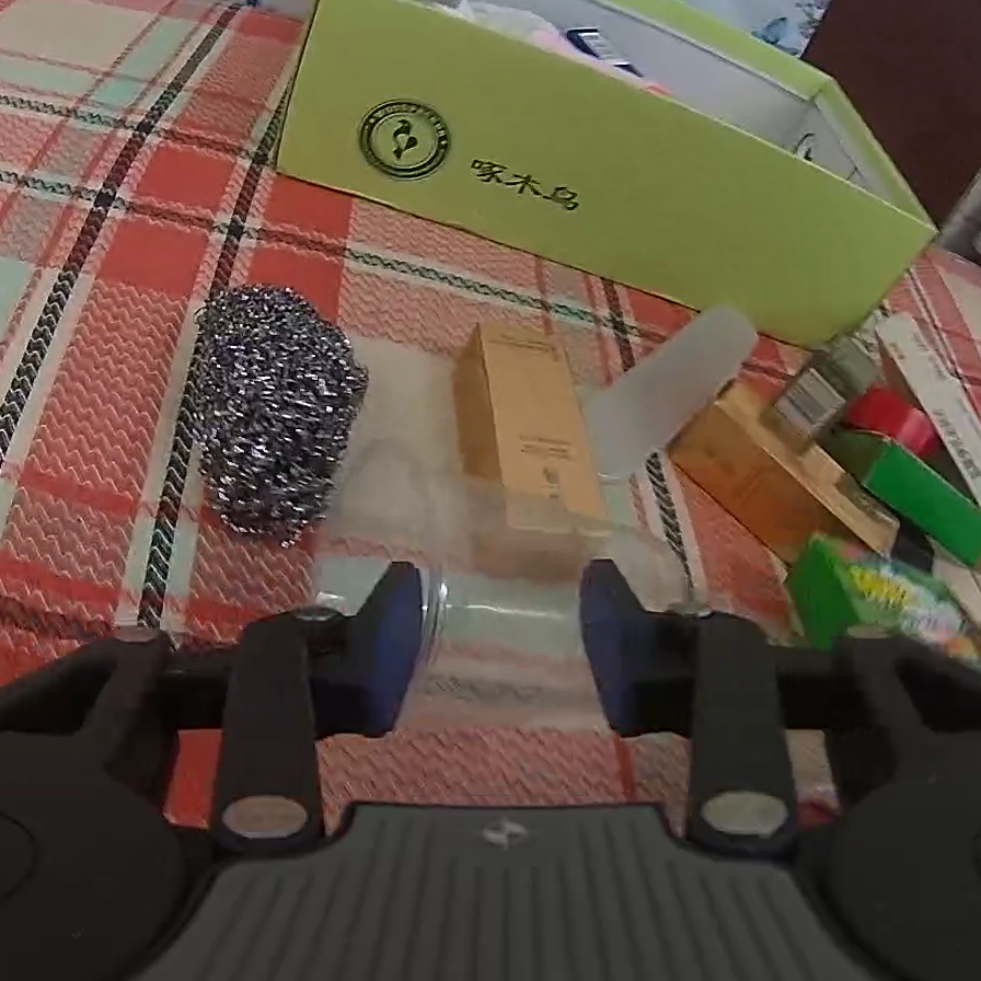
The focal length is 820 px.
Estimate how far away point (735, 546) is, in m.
0.264
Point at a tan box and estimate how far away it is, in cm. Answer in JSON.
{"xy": [785, 497], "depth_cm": 26.2}
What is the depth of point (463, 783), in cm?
17.3
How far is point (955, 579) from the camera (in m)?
0.302
